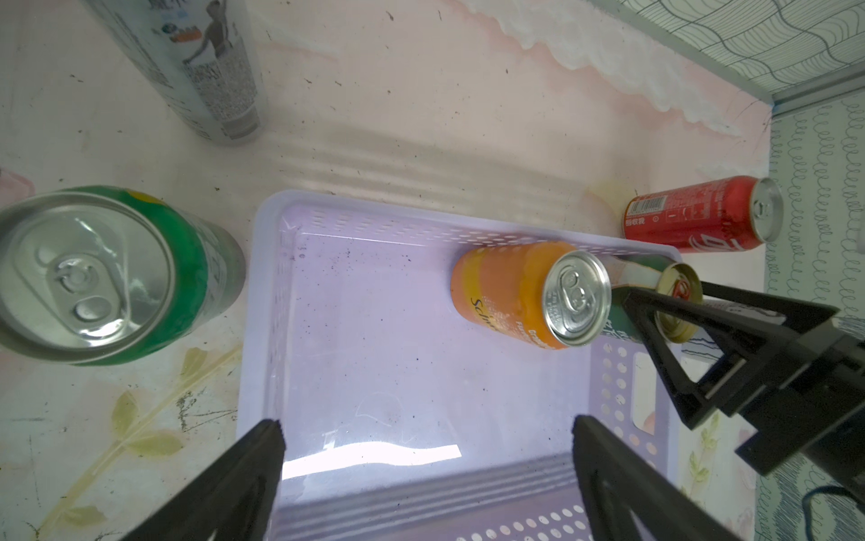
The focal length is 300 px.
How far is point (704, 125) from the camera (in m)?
0.43
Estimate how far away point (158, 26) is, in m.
0.11
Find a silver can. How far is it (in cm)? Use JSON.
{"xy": [184, 42], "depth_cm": 11.8}
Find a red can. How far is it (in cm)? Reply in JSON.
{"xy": [725, 215], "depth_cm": 26.8}
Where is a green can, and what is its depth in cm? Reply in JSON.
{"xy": [118, 271], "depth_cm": 10.8}
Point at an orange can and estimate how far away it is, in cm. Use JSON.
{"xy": [536, 291], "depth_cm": 17.4}
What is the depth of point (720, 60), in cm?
46.3
